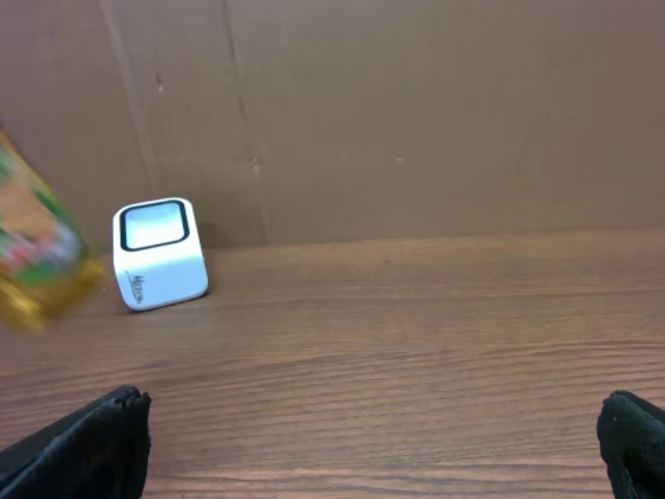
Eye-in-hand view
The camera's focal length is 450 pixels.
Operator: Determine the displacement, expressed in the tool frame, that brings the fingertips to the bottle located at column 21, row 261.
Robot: 191 millimeters to the left, 32 millimeters down, 135 millimeters forward.
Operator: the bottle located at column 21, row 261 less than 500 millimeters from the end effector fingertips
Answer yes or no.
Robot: Yes.
